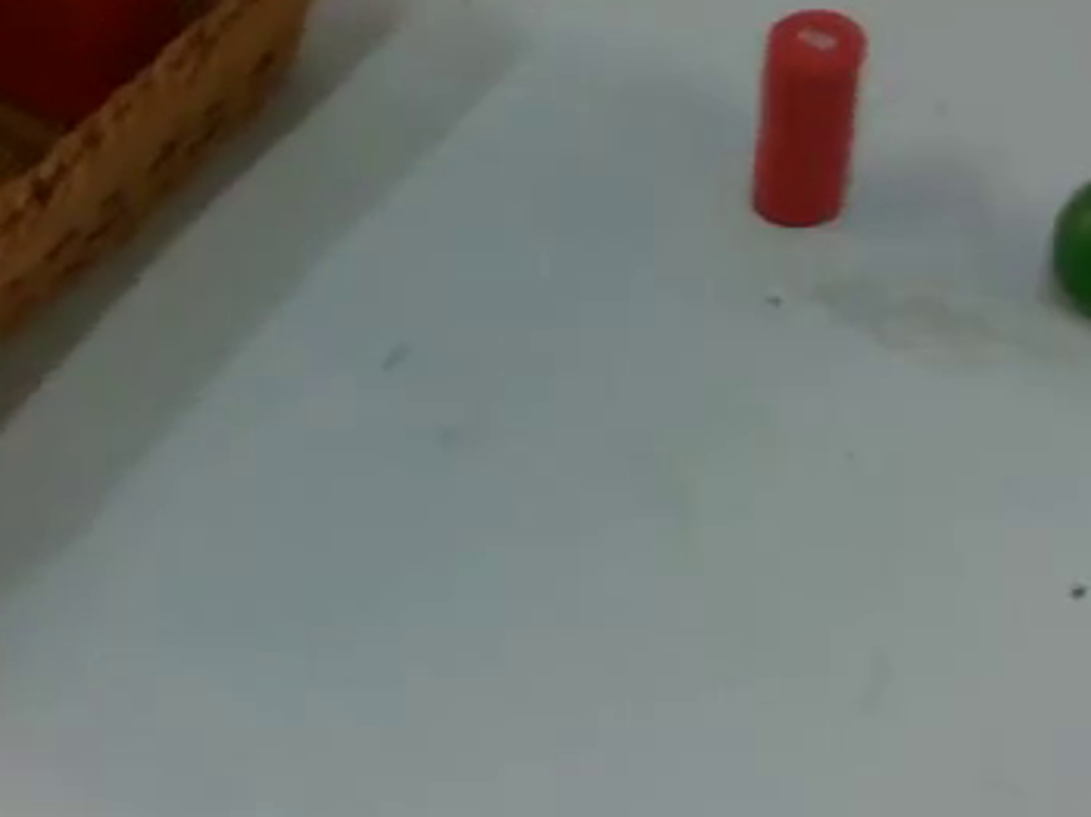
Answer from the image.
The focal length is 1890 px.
Input: From this photo, how wide is the red cylinder at (812, 70), in cm? Just the number.
Output: 2.7
Input: The red cylinder at (812, 70), length end to end, in cm? Just the number.
Output: 6.5
Input: What is the depth value of the red cylinder at (812, 70), in cm? Just the number.
Output: 53.6
